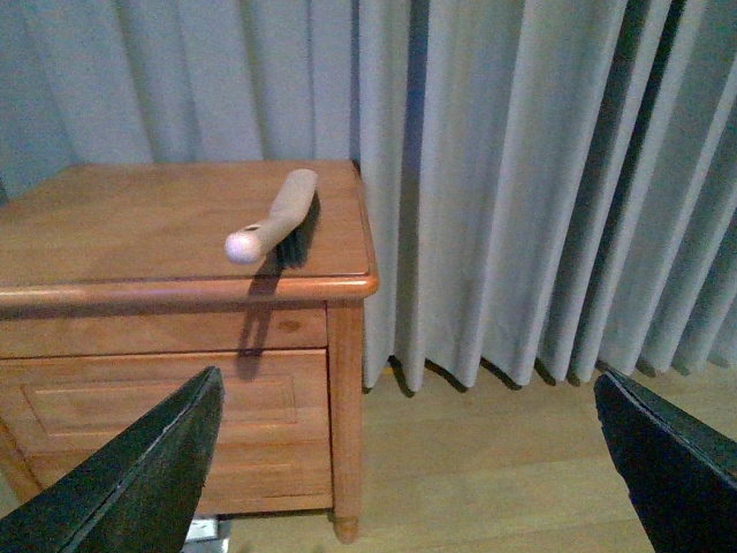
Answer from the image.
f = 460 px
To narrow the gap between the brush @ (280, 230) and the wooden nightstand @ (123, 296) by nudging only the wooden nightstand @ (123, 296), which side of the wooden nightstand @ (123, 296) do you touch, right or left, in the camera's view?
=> left
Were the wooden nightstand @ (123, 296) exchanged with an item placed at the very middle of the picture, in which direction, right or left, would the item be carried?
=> left
